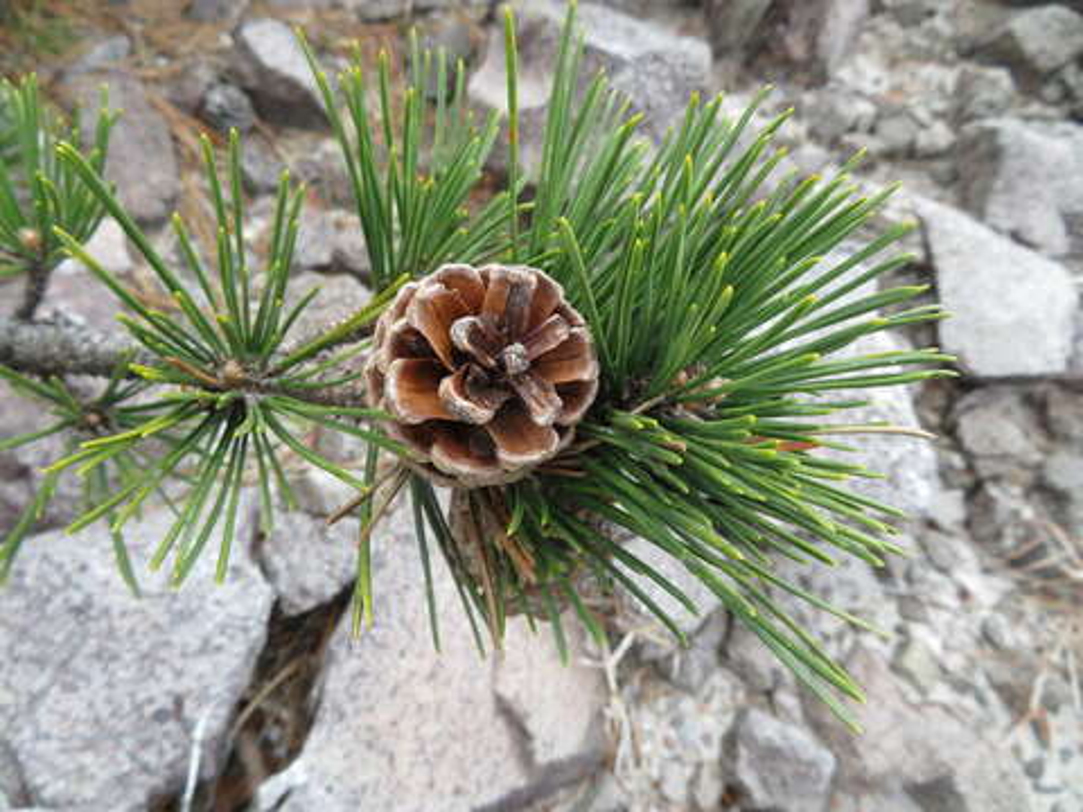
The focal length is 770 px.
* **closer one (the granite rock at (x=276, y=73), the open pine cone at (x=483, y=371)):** open pine cone
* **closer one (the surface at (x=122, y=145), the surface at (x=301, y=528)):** surface at (x=301, y=528)
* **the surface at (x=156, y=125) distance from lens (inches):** 12.8
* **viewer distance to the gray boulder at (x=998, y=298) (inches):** 11.8
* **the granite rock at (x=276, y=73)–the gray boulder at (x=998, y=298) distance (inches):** 12.4
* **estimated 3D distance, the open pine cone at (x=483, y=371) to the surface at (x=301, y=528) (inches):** 6.4
